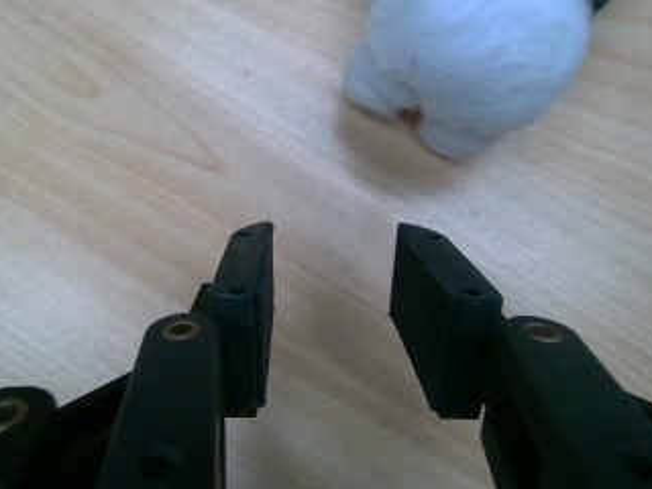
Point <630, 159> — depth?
15 cm
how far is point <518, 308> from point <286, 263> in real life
7 cm
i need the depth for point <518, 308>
13 cm
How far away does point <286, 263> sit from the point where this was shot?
13 cm
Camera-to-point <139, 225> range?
13 cm
